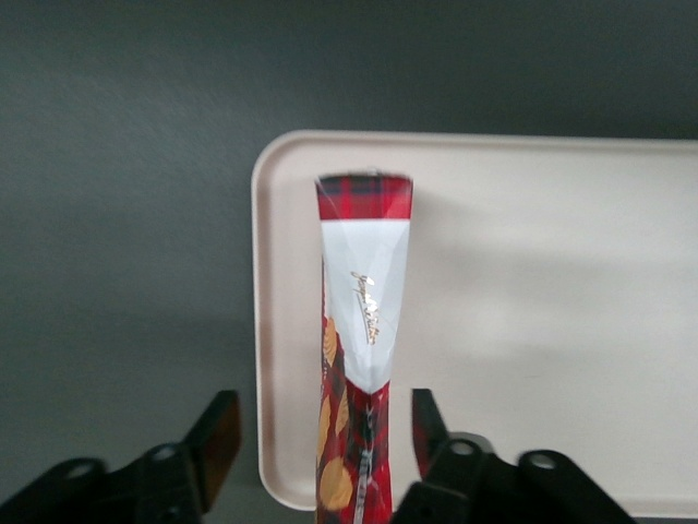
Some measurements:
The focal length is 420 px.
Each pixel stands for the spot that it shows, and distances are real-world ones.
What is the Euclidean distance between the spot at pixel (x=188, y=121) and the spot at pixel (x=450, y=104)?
17.0cm
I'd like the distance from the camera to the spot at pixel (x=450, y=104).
27.2cm
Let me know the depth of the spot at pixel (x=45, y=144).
27.3cm
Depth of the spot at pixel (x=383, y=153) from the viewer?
27.5cm
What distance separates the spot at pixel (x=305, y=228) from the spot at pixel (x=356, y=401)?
14.0cm
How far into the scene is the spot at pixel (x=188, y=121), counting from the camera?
27.2cm
